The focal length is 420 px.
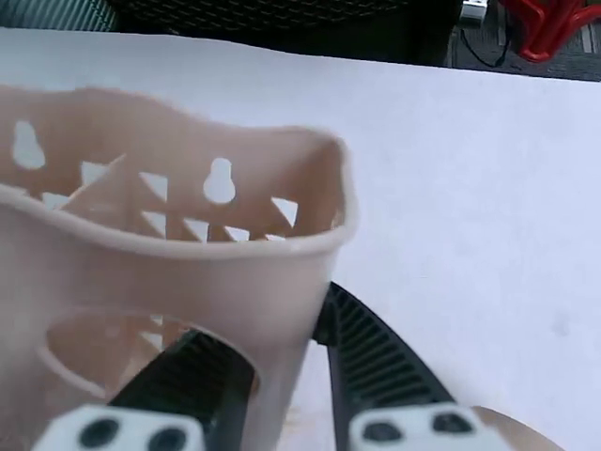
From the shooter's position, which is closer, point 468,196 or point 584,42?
point 468,196

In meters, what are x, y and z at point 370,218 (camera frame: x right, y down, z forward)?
(0.042, -0.005, 0.297)

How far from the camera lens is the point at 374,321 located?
4.41 inches

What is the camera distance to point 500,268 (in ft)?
0.919

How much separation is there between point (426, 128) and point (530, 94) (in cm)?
8.6

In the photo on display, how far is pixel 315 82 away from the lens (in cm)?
34.0

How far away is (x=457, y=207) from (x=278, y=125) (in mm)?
146

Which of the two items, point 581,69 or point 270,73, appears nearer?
point 270,73

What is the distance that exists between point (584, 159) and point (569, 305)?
0.111 metres

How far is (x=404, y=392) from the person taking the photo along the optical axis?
0.086m

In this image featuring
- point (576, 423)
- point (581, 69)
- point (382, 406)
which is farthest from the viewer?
point (581, 69)

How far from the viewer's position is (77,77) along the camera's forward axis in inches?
13.66

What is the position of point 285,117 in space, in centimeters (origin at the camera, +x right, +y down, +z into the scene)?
(-2.0, -8.4, 32.9)

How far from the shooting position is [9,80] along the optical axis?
0.348m

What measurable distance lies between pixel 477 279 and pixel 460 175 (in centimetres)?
7.7

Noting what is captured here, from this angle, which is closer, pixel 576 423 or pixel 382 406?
pixel 382 406

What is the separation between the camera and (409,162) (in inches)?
12.28

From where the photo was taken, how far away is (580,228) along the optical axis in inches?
11.33

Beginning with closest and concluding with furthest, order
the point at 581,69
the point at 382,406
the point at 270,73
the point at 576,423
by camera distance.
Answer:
1. the point at 382,406
2. the point at 576,423
3. the point at 270,73
4. the point at 581,69

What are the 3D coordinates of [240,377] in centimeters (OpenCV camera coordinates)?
(-1.6, 3.5, 9.8)

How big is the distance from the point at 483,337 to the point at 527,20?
1.161 m

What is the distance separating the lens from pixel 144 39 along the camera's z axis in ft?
1.175

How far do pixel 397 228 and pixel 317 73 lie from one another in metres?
0.145
